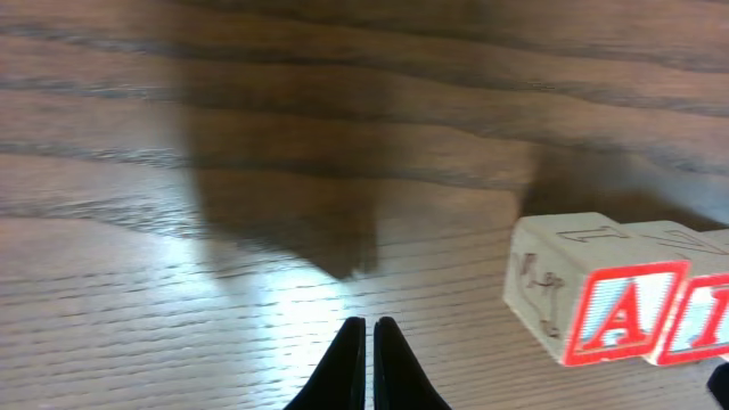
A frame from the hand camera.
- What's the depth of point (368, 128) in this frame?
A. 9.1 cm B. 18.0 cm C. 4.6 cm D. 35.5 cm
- A.
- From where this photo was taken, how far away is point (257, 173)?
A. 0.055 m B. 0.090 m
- B.
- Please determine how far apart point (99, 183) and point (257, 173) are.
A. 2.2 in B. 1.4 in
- B.
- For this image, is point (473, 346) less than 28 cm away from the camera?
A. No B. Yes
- B.
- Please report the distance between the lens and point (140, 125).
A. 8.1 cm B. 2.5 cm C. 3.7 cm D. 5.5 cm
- A.
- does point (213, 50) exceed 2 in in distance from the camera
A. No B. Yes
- B.
